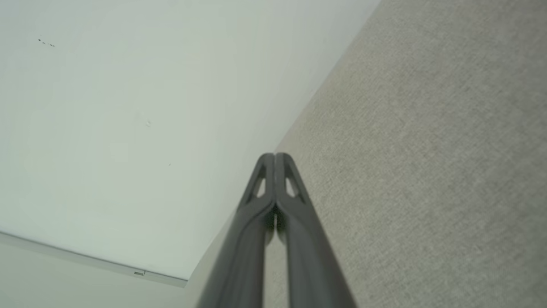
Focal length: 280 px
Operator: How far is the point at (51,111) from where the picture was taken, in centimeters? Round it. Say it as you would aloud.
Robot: sixty-six centimetres
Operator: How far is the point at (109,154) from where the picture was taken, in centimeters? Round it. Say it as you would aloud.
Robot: seventy-four centimetres
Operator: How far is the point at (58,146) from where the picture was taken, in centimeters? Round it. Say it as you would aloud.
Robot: seventy-two centimetres
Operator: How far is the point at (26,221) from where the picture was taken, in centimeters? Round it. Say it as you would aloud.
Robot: eighty-eight centimetres
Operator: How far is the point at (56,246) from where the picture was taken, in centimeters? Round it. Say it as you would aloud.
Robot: ninety-five centimetres
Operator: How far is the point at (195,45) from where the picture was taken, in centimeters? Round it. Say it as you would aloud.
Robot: fifty-eight centimetres
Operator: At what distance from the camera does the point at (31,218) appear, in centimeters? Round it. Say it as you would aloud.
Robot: eighty-seven centimetres
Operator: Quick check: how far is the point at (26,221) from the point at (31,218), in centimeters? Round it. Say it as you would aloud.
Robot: three centimetres
